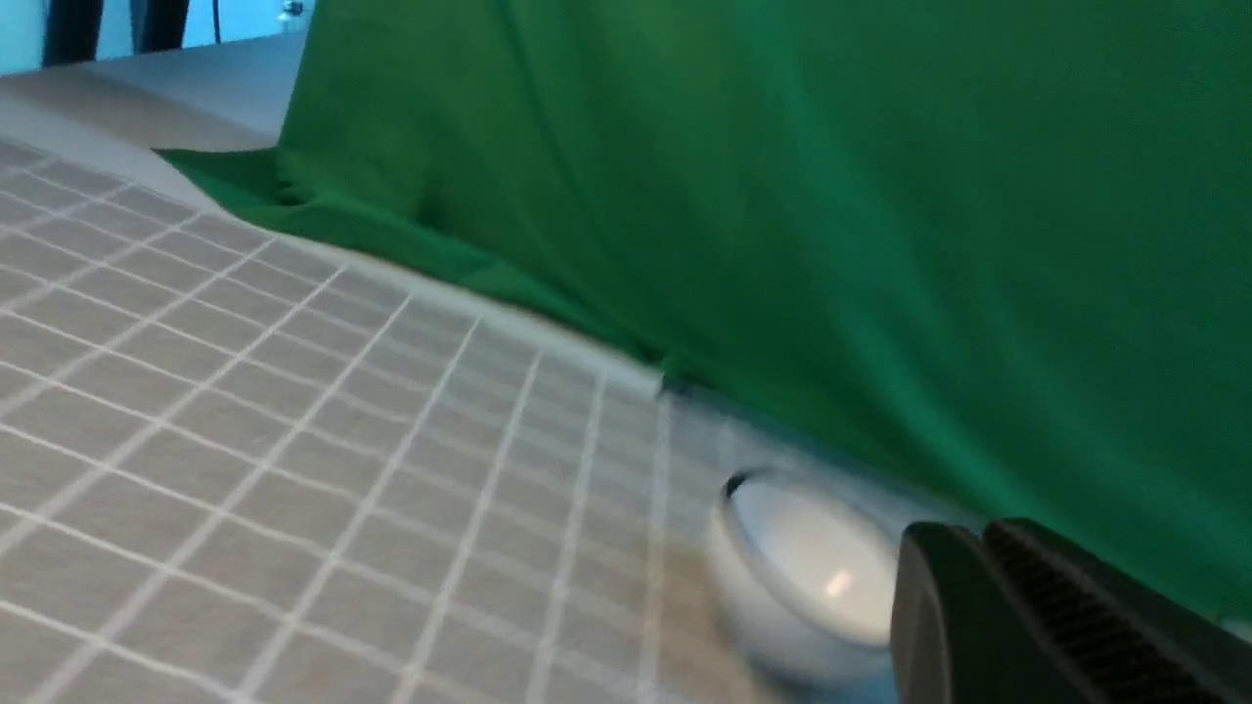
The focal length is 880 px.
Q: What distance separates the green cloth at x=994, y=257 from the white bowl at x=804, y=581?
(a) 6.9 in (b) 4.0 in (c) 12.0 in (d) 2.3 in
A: c
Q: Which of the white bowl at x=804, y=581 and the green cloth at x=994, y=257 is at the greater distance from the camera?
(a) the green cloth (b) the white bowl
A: a
